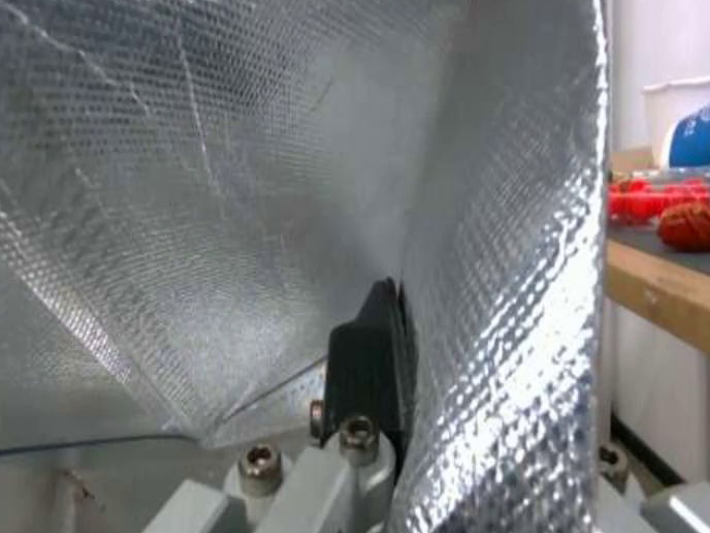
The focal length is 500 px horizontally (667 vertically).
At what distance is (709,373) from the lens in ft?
3.40

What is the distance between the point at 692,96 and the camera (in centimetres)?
63.1

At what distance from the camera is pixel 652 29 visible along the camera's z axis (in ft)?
4.08

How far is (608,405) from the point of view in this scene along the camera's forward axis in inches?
61.81

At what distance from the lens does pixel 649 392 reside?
1.39 metres
